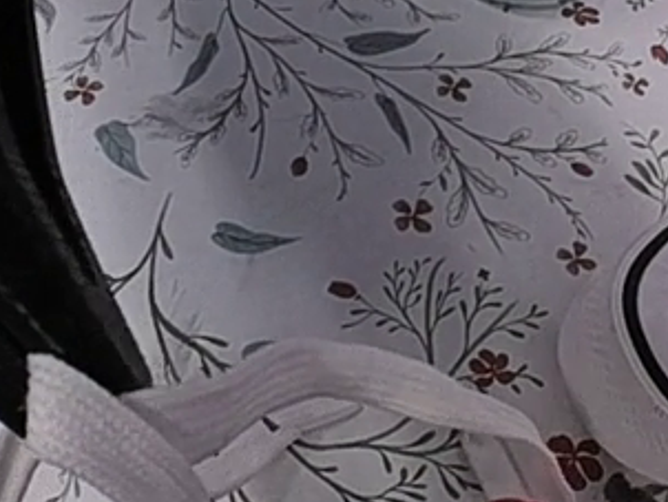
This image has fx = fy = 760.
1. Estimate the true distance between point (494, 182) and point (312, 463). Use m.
0.113 metres
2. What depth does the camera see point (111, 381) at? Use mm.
79 millimetres
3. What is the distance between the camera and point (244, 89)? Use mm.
272 millimetres
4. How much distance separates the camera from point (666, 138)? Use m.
0.264 metres
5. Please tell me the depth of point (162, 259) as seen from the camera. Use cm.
23.1 centimetres
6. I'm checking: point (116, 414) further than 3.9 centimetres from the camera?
yes
